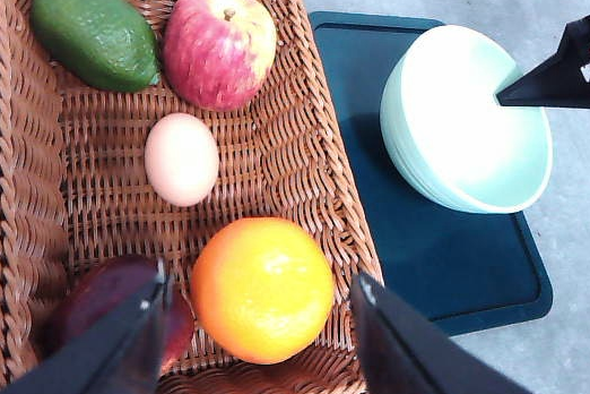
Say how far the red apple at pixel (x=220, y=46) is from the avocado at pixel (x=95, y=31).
~72 millimeters
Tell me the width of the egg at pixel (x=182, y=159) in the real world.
43 millimeters
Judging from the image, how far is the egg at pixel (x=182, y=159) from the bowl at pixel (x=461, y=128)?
About 237 millimeters, straight-line.
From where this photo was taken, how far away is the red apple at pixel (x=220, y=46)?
300 millimeters or so.
